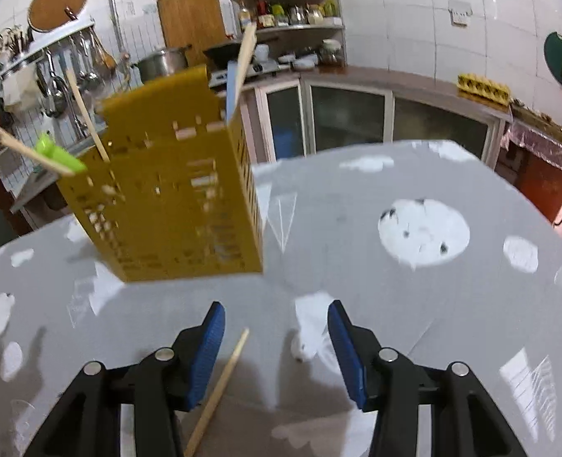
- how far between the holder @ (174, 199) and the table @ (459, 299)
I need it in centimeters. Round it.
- ~24 cm.
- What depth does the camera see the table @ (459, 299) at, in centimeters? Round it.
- ~17 cm.
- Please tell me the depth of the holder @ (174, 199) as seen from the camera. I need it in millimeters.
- ~168 mm.
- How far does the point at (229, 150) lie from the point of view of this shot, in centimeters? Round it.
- ~15 cm.
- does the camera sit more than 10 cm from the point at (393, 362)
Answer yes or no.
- No.
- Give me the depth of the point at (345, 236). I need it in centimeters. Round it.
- ~24 cm.
